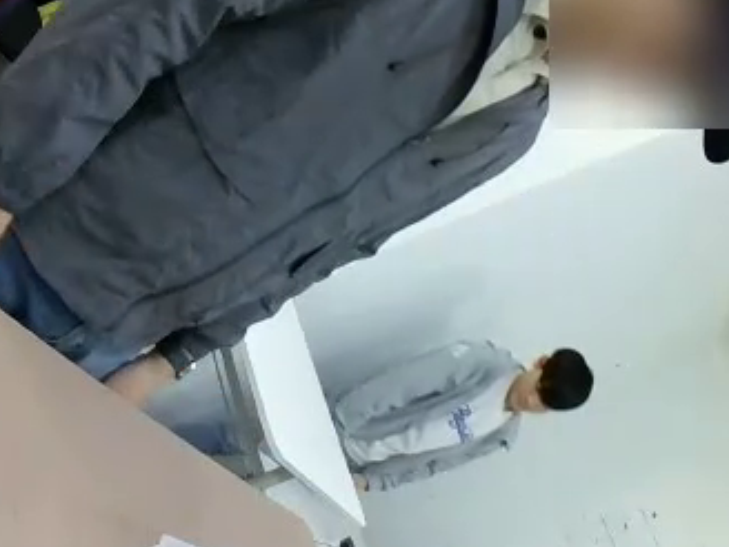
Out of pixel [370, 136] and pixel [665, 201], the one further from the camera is pixel [665, 201].
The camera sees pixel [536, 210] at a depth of 2.8 m.
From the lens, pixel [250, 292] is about 0.9 m away.
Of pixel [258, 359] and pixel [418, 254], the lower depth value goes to pixel [258, 359].
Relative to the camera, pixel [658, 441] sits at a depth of 3.4 m.
